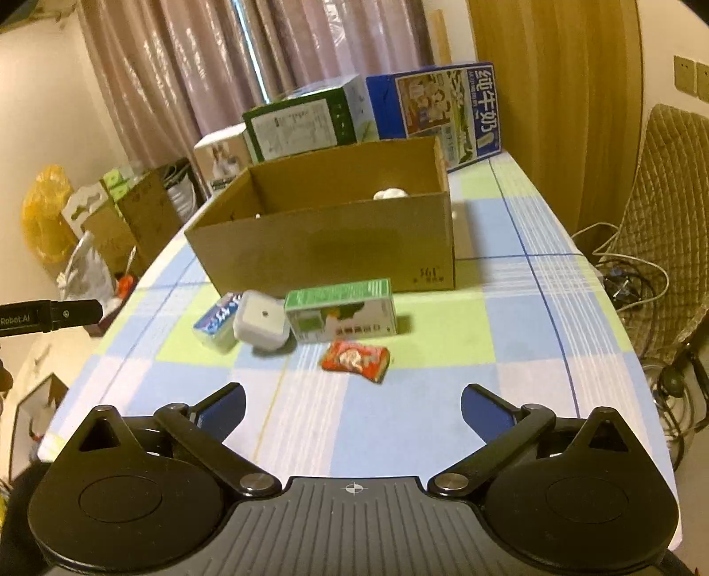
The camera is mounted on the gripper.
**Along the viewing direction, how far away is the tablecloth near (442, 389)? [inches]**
About 11.8 inches

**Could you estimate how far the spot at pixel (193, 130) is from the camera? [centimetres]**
About 145.5 centimetres

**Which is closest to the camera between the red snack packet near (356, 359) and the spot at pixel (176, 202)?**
The red snack packet near (356, 359)

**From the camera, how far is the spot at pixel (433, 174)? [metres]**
About 0.494 metres

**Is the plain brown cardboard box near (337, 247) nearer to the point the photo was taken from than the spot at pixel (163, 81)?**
Yes

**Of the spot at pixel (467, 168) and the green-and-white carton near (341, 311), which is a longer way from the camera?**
The spot at pixel (467, 168)

